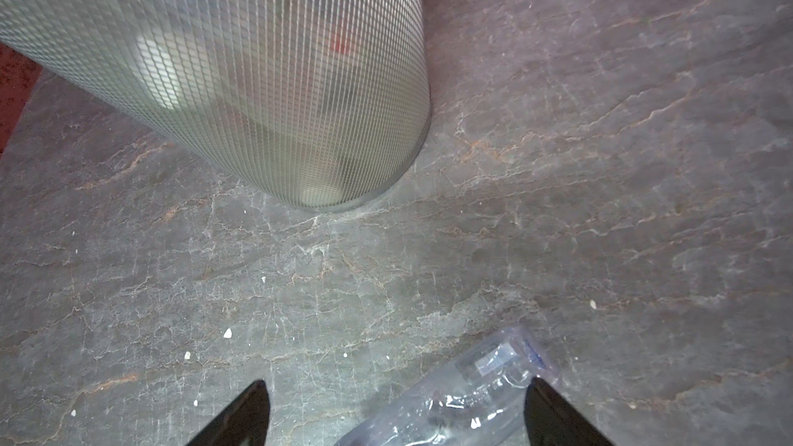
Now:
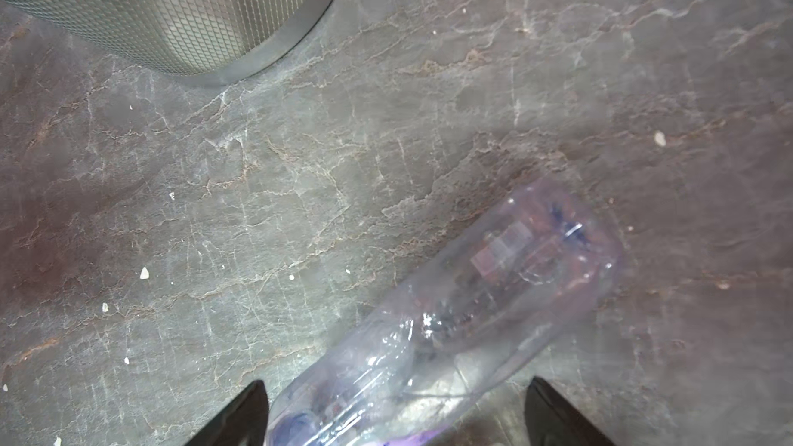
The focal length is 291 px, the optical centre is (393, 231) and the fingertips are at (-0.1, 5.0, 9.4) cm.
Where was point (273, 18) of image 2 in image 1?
[364, 187]
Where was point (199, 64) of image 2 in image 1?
[311, 204]
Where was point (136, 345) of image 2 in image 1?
[207, 391]
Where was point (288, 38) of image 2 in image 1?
[369, 196]
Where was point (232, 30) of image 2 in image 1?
[340, 192]
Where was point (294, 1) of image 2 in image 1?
[380, 180]
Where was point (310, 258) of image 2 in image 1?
[361, 343]
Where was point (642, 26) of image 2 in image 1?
[582, 236]
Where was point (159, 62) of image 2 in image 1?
[276, 191]
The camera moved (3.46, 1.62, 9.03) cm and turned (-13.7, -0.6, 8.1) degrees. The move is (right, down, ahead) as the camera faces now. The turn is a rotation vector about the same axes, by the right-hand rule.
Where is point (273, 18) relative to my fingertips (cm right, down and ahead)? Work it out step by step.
Match in image 1: (364, 187)
Lens distortion: small, but non-square pixels can throw off triangulation
Depth by eye ≈ 16.3 cm
Right of the camera ≈ -6.7 cm
Down from the camera ≈ -11.2 cm
From the fingertips = (right, down, depth) − fingertips = (-6.7, -11.2, 16.3) − (-0.1, 5.0, 9.4) = (-6.6, -16.2, 6.9) cm
Would the fingertips close on that exact spot? no
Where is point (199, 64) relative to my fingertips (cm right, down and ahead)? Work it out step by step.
Match in image 1: (311, 204)
Lens distortion: small
Corrected for the turn = (311, 204) rotated by (13.7, 0.6, -8.1) degrees = (302, 144)
Disparity in x = 302 − 199 = 103 px
Pixels from centre = 302 − 393 = -91 px
Depth = (focal length × move right − pixels from centre × move ahead) / disparity = (291 × 3.46 − (-91) × 9.03) / 103 = (1006.86 − (-821.73)) / 103 = 1828.59 / 103 = 17.8 cm
Right of the camera ≈ -11.9 cm
Down from the camera ≈ -9.6 cm
From the fingertips = (right, down, depth) − fingertips = (-11.9, -9.6, 17.8) − (-0.1, 5.0, 9.4) = (-11.8, -14.6, 8.4) cm
Would the fingertips close on that exact spot? no
